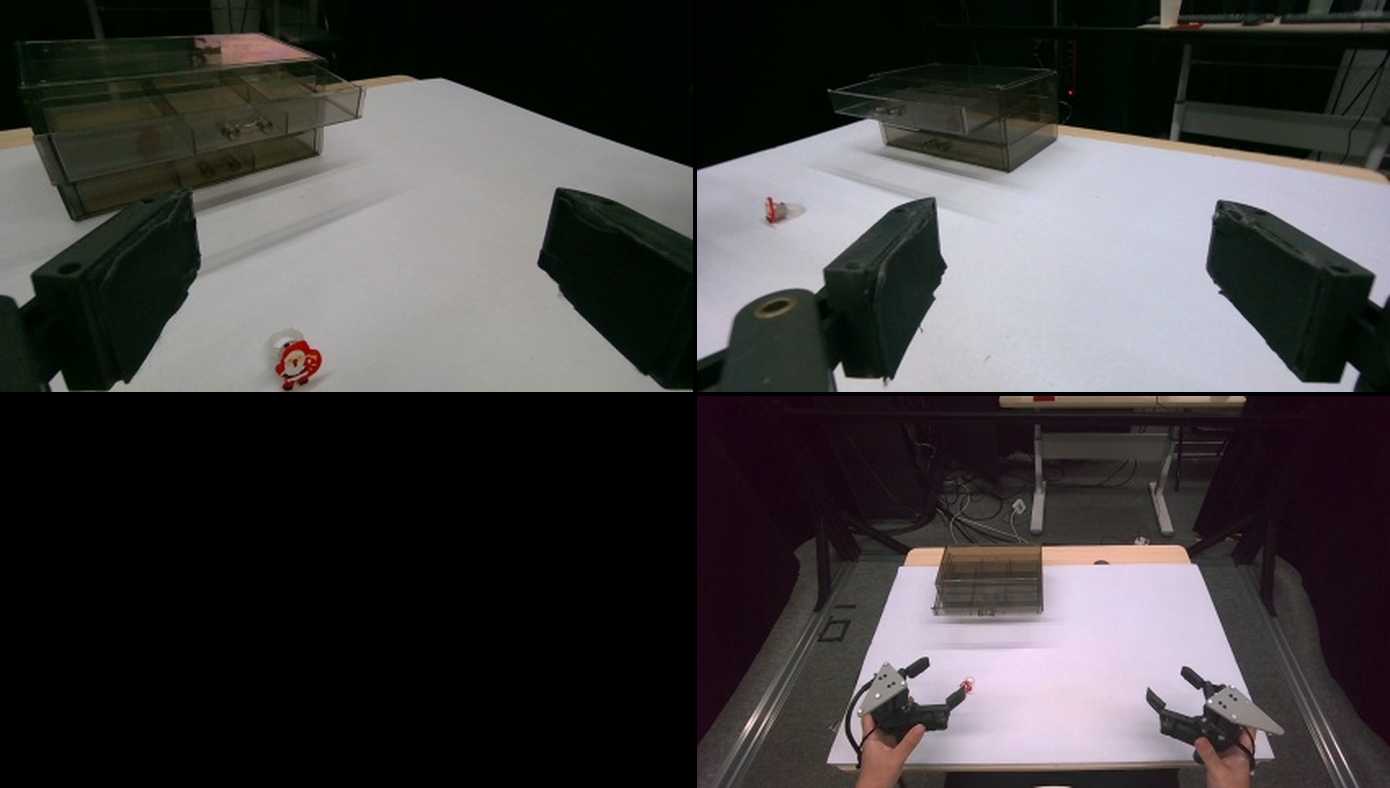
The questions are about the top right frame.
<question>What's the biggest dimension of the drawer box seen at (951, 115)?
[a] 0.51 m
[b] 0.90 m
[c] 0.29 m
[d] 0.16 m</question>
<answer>c</answer>
